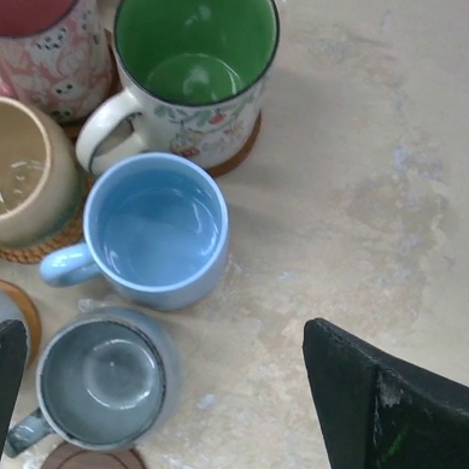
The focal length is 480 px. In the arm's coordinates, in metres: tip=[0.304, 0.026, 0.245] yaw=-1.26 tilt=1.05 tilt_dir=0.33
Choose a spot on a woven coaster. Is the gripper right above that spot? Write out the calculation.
Woven coaster: at (71, 234)
Where the gripper would land: (176, 341)
Error right in the image ≈ -0.083 m
Error up in the image ≈ 0.085 m
Image right, in the arm's axes = (cos(yaw), sin(yaw)) = (cos(-1.26), sin(-1.26)) = (0.306, -0.952)
Image up, in the arm's axes = (-sin(yaw), cos(yaw)) = (0.952, 0.306)
Move = error right × image right + error up × image up = -0.083 × (0.306, -0.952) + 0.085 × (0.952, 0.306) = (0.056, 0.105) m
Target = tip + move = (0.304, 0.026) + (0.056, 0.105) = (0.360, 0.131) m
Length of the move = √(0.056² + 0.105²) = 0.119 m
Lined up (within 0.02 m)? 0.119 ≥ 0.02, so no
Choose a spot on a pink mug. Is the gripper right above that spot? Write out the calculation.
Pink mug: at (40, 33)
Where the gripper would land: (176, 341)
Error right in the image ≈ -0.078 m
Error up in the image ≈ 0.180 m
Image right, in the arm's axes = (cos(yaw), sin(yaw)) = (cos(-1.26), sin(-1.26)) = (0.306, -0.952)
Image up, in the arm's axes = (-sin(yaw), cos(yaw)) = (0.952, 0.306)
Move = error right × image right + error up × image up = -0.078 × (0.306, -0.952) + 0.180 × (0.952, 0.306) = (0.147, 0.129) m
Target = tip + move = (0.304, 0.026) + (0.147, 0.129) = (0.451, 0.155) m
Length of the move = √(0.147² + 0.129²) = 0.196 m
Lined up (within 0.02 m)? 0.196 ≥ 0.02, so no
